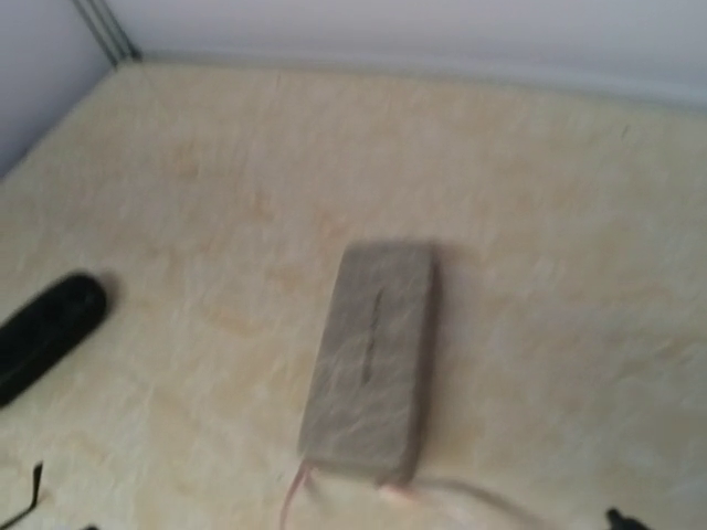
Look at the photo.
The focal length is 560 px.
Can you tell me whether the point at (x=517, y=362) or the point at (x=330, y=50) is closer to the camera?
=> point at (x=517, y=362)
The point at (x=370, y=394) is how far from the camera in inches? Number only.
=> 12.7
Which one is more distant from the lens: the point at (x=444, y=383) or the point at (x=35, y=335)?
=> point at (x=35, y=335)
